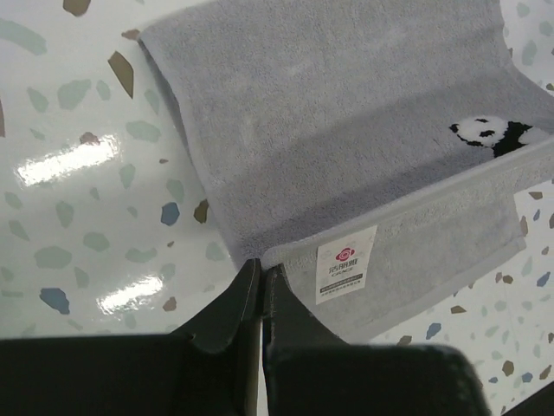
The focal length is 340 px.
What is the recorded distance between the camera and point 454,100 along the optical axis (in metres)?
0.245

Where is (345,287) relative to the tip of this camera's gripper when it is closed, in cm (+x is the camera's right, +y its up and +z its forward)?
(4.1, -1.6, 2.8)

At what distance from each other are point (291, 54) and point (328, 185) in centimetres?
9.1

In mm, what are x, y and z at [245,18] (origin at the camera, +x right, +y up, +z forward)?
(-24, 123, 215)

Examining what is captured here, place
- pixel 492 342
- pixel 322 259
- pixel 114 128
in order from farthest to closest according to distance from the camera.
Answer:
pixel 492 342 > pixel 114 128 > pixel 322 259

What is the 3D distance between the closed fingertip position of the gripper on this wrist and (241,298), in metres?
0.050

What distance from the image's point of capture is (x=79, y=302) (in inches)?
8.56

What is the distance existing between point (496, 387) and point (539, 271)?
0.415 ft

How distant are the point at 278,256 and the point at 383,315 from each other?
0.605 ft

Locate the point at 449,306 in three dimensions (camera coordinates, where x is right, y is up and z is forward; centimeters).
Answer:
(15.3, -8.7, 30.7)

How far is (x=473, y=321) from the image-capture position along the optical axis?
319 millimetres

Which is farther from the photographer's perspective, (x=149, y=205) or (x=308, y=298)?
(x=149, y=205)

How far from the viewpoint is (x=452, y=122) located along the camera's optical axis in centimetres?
23.3

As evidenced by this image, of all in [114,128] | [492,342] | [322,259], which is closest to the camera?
[322,259]

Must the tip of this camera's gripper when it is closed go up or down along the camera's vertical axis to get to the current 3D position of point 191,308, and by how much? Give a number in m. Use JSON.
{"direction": "down", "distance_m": 0.045}

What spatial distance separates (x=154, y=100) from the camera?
0.694 ft

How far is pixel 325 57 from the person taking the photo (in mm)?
230

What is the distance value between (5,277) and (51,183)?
0.064 metres

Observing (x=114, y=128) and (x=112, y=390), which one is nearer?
(x=112, y=390)

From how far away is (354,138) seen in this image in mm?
230

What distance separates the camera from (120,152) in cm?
21.1

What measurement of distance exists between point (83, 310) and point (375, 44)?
0.269 m

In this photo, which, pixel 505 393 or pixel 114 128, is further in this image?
pixel 505 393

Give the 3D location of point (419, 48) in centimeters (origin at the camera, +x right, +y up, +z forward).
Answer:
(10.1, 11.9, 24.6)

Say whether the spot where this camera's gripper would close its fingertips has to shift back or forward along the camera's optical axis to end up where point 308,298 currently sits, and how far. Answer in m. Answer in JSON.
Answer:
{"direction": "forward", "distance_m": 0.020}

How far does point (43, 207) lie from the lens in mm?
203

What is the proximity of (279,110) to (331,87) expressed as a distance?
41 millimetres
